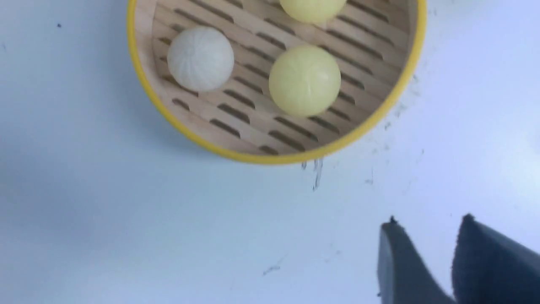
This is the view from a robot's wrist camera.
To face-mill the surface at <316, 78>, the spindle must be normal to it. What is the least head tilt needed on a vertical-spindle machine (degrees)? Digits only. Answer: 17
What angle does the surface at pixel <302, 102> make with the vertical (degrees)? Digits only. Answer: 56
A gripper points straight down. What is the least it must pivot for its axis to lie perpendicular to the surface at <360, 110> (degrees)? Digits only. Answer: 6
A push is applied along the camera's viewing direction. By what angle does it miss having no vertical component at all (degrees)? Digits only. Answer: 82
